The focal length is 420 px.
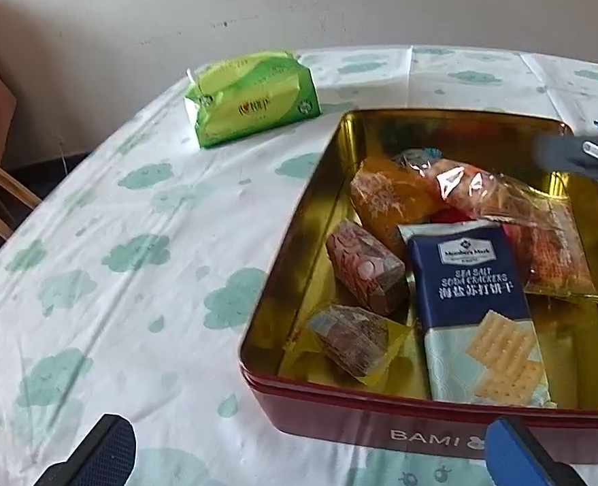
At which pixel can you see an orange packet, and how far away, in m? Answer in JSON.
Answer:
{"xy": [385, 199], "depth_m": 0.252}

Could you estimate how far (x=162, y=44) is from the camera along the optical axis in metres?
1.418

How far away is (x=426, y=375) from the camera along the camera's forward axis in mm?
191

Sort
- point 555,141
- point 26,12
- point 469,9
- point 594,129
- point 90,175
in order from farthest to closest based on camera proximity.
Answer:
point 26,12
point 469,9
point 90,175
point 594,129
point 555,141

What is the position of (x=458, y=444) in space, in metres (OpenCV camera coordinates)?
(0.066, 0.081, 0.148)

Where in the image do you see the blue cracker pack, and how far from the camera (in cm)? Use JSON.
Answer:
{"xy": [470, 284], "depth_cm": 19.5}

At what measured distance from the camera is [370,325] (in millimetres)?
197

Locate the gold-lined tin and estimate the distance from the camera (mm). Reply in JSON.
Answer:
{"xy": [347, 425], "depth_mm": 160}

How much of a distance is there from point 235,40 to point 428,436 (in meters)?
1.453

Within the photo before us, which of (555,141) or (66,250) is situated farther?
(66,250)

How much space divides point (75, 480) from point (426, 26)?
134.0cm

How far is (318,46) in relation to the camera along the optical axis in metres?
1.274

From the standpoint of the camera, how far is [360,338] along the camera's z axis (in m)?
0.192

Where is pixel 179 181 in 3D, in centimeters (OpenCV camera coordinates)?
(-11.6, -6.2, 39.5)

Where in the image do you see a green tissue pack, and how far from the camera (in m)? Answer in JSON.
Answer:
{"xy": [252, 96], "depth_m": 0.415}

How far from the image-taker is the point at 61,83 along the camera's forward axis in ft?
5.436

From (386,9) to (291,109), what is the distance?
94.6 centimetres

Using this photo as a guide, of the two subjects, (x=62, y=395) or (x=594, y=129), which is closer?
(x=62, y=395)

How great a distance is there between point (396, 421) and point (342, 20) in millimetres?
1302

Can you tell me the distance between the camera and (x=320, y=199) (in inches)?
10.29

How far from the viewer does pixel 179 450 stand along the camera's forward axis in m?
0.188

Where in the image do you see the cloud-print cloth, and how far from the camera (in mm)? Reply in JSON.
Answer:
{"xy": [109, 277], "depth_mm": 307}
